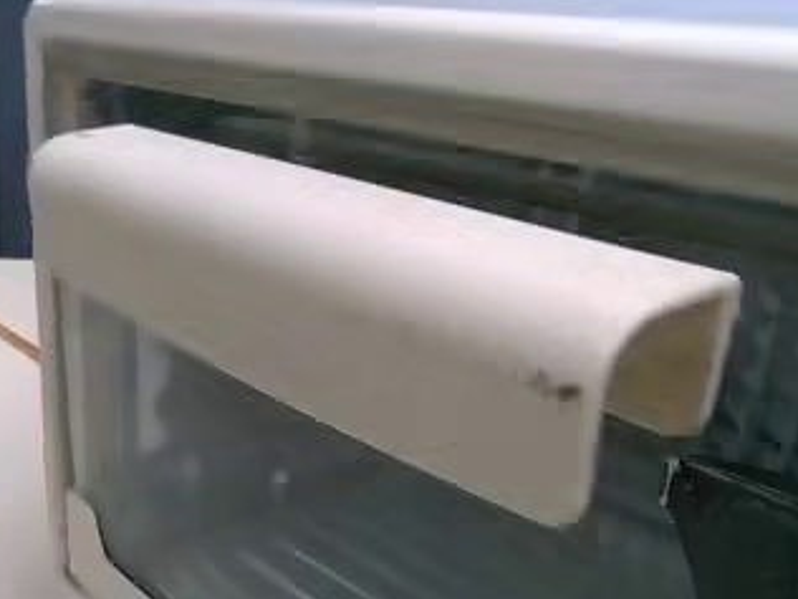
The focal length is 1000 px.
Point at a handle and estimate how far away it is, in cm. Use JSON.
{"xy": [375, 304], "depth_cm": 12.5}
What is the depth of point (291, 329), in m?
0.141
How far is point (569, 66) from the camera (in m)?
0.140
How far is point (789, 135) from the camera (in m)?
0.119
